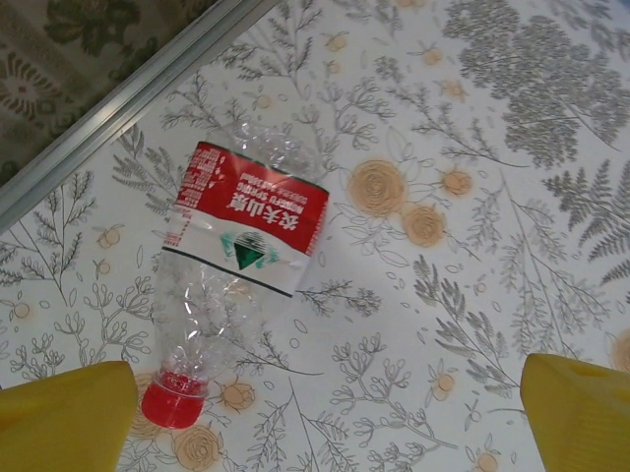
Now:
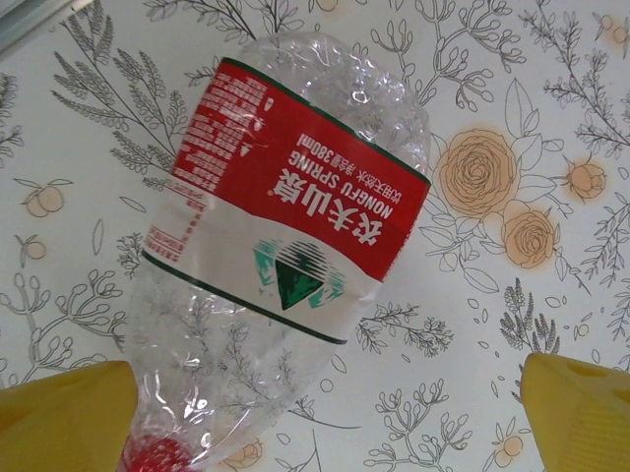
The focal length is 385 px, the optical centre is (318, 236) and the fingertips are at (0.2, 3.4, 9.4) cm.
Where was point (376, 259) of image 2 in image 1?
[297, 238]
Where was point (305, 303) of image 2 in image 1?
[253, 266]
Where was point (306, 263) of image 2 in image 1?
[252, 243]
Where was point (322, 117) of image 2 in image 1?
[253, 163]
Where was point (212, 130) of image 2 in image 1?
[193, 177]
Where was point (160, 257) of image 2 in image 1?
[169, 245]
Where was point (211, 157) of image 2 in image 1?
[193, 191]
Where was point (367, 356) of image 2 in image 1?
[320, 319]
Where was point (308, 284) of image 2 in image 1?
[254, 255]
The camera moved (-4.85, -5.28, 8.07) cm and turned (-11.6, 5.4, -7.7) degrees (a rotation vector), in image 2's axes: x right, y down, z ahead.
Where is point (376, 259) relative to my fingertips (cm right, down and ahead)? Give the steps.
In image 1: (297, 238)
Lens distortion: small
Without the rotation = (297, 238) rotated by (11.6, -5.4, 7.7) degrees = (265, 153)
Shift in x = 265 - 376 = -111 px
Pixels from centre = 265 - 318 = -53 px
Depth = (focal length * move right - pixels from centre * move ahead) / shift = (385 * (-4.85) - (-53) * 8.07) / (-111) = (-1867.25 - (-427.71)) / (-111) = -1439.54 / (-111) = 13.0 cm
Right of the camera = (x - centre x) * depth / focal length = (376 - 318) * 13.0 / 385 = 2.0 cm
Down from the camera = (y - centre y) * depth / focal length = (259 - 236) * 13.0 / 385 = 0.8 cm
Offset = (right, down, depth) - fingertips = (2.0, 0.8, 13.0) - (0.2, 3.4, 9.4) = (1.8, -2.6, 3.6) cm
Would the fingertips close on that exact spot? no
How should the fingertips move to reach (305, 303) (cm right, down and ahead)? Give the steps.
In image 1: (253, 266)
Lens distortion: small
Without the rotation = (253, 266) rotated by (11.6, -5.4, 7.7) degrees = (216, 176)
Shift in y = 176 - 303 = -127 px
Pixels from centre = 176 - 236 = -60 px
Depth = (focal length * move down - pixels from centre * move ahead) / shift = (385 * (-5.28) - (-60) * 8.07) / (-127) = (-2032.8 - (-484.2)) / (-127) = -1548.6 / (-127) = 12.2 cm
Right of the camera = (x - centre x) * depth / focal length = (305 - 318) * 12.2 / 385 = -0.4 cm
Down from the camera = (y - centre y) * depth / focal length = (303 - 236) * 12.2 / 385 = 2.1 cm
Offset = (right, down, depth) - fingertips = (-0.4, 2.1, 12.2) - (0.2, 3.4, 9.4) = (-0.6, -1.3, 2.8) cm
Would the fingertips close on that exact spot? no
